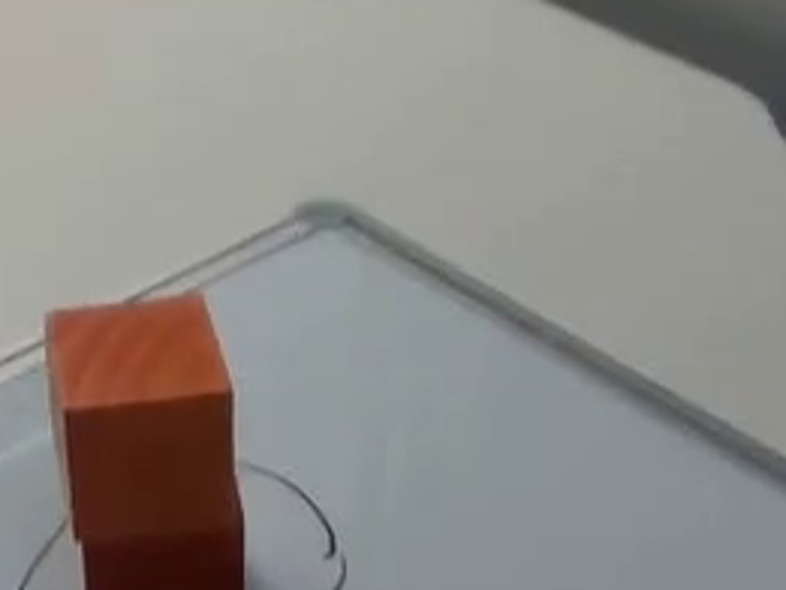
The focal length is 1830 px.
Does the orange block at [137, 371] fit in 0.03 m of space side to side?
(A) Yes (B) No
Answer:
(B) No
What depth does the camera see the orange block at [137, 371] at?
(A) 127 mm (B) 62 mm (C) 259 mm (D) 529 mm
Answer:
(D) 529 mm
